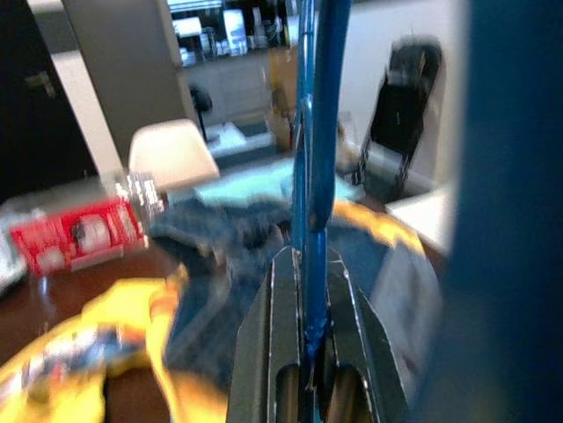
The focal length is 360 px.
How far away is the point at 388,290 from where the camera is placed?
1.108ft

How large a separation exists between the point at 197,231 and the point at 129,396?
0.19 m

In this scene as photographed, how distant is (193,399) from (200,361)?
0.121ft

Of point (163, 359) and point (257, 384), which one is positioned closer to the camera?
point (257, 384)

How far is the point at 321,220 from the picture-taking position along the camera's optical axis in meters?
0.07

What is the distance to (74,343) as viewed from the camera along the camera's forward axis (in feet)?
1.17

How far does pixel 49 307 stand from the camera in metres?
0.49

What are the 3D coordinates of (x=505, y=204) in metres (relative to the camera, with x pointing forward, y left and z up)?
(0.053, -0.033, 0.002)

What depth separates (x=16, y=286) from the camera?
21.43 inches

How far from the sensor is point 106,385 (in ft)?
1.14

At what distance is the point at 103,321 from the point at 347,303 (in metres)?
0.39

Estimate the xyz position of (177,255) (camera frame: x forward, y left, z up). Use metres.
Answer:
(0.475, 0.143, -0.053)

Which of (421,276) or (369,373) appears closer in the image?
(369,373)

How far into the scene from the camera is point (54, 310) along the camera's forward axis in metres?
0.48

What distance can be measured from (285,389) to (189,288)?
14.92 inches

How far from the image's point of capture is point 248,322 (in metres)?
0.08

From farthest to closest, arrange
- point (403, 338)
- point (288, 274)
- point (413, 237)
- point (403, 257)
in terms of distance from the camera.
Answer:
point (413, 237) → point (403, 257) → point (403, 338) → point (288, 274)

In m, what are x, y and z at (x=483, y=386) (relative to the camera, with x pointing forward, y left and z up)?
(0.057, -0.032, -0.027)

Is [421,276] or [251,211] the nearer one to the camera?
[421,276]

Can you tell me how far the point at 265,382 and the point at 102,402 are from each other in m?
0.34

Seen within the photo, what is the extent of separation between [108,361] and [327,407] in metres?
0.34

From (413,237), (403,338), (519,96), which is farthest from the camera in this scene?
(413,237)

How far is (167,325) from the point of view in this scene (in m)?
0.37
